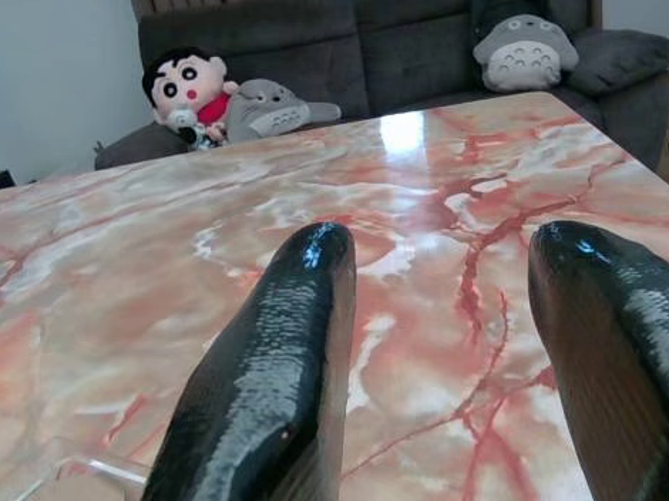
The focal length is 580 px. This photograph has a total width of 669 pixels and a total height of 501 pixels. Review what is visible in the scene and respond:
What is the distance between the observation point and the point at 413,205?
1.448 feet

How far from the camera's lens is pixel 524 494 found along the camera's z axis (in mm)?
188

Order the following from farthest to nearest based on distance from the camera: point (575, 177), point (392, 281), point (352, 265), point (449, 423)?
point (575, 177)
point (392, 281)
point (449, 423)
point (352, 265)

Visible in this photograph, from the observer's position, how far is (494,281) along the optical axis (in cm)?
31.6

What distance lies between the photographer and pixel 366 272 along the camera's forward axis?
0.356 m

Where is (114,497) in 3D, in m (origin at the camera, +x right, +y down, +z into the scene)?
(-0.086, 0.097, 0.228)

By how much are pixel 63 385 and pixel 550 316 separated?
29.4 centimetres

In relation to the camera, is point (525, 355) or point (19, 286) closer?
point (525, 355)

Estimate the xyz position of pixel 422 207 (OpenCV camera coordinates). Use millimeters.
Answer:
(66, -33, 435)

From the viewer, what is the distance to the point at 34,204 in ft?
2.322

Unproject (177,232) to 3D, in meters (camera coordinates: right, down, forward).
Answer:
(-0.134, -0.015, 0.498)

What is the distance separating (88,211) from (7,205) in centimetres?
17.6

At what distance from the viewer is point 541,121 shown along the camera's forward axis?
1.914 feet

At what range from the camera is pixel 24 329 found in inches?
15.37

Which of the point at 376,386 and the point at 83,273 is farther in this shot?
the point at 83,273

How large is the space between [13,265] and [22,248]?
0.156 feet

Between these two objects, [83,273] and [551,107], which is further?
[551,107]

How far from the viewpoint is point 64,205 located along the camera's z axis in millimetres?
669

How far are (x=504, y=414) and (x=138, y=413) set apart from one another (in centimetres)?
16.9

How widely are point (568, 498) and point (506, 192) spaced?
0.922ft

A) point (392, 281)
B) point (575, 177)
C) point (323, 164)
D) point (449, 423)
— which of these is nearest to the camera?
point (449, 423)

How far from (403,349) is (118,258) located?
0.951ft

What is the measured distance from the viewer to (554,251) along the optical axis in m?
0.086
